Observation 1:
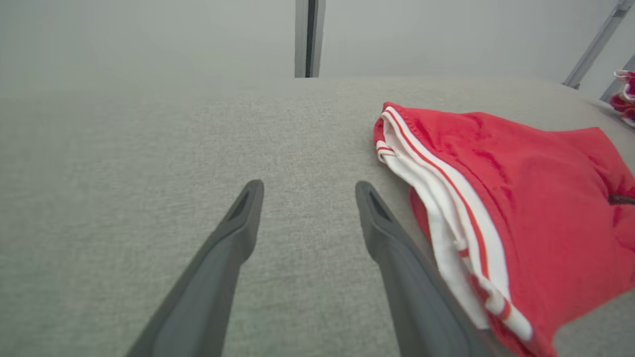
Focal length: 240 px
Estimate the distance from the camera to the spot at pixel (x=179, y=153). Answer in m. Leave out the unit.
0.196

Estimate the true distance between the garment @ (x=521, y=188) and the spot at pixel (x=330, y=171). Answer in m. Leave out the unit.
0.131

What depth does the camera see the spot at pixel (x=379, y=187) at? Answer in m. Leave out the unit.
0.178

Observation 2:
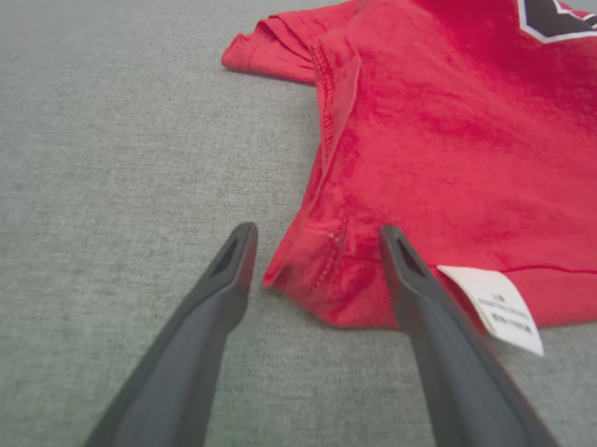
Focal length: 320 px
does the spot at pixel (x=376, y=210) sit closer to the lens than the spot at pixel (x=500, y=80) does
Yes

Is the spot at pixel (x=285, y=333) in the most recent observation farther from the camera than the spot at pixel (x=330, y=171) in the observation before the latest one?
No

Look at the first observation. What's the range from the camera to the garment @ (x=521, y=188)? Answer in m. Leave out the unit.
0.160

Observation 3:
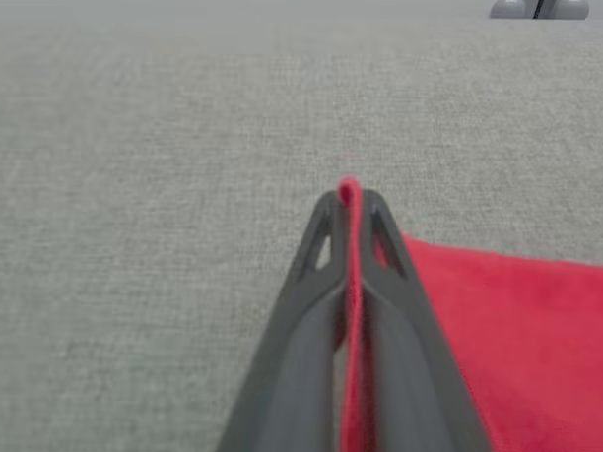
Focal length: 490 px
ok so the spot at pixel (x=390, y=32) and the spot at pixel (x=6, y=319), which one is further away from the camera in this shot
spot at pixel (x=390, y=32)

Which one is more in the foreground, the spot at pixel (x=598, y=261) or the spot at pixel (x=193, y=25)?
spot at pixel (x=598, y=261)

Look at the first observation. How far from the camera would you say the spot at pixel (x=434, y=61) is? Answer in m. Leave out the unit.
0.730

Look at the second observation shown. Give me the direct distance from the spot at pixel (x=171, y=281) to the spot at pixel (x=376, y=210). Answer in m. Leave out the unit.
0.078

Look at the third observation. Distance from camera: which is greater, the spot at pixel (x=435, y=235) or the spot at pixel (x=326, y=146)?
spot at pixel (x=326, y=146)

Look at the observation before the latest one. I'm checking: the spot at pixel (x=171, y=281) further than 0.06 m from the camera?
Yes

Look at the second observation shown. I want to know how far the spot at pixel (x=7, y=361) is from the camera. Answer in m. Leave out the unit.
0.099

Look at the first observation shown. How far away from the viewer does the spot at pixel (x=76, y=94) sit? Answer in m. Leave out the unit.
0.288

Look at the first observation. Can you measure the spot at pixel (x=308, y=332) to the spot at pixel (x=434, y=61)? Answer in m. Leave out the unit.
0.820

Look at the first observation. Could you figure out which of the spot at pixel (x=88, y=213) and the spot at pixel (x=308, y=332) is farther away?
spot at pixel (x=88, y=213)

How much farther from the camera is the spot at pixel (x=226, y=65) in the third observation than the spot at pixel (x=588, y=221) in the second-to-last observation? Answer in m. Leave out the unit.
0.100

